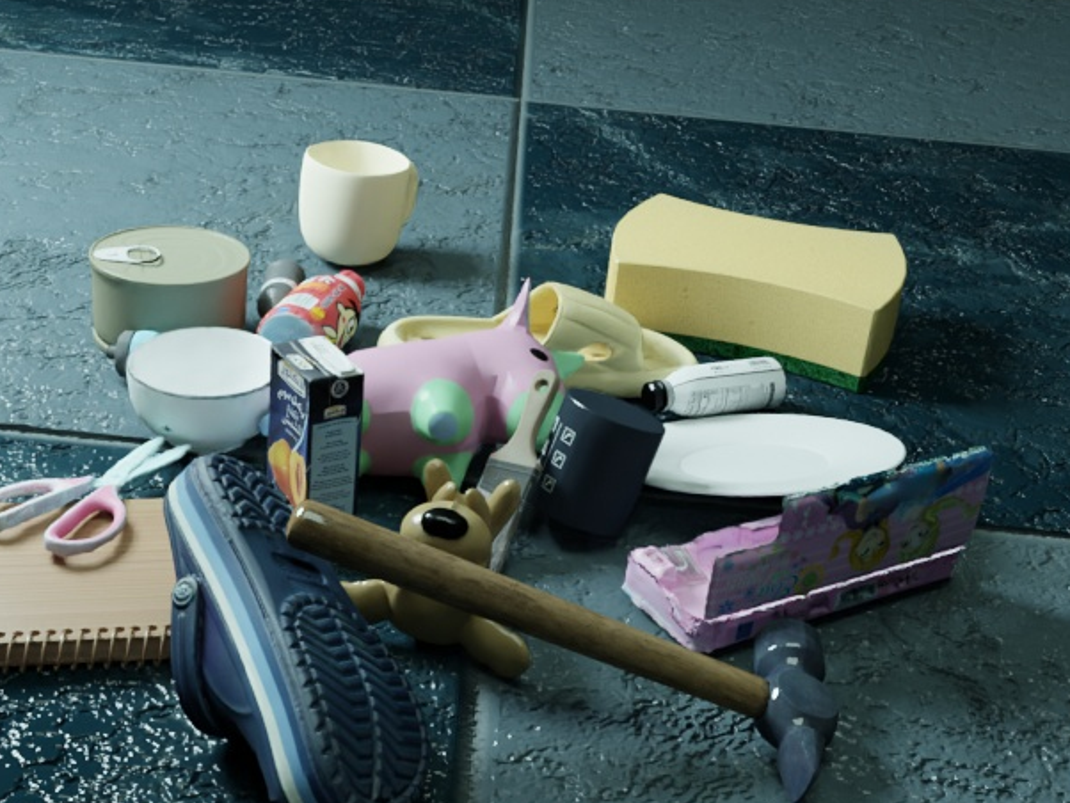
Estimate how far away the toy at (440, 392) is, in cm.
116.2
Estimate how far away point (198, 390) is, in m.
1.140
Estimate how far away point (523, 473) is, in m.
1.069
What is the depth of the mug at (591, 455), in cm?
111.1
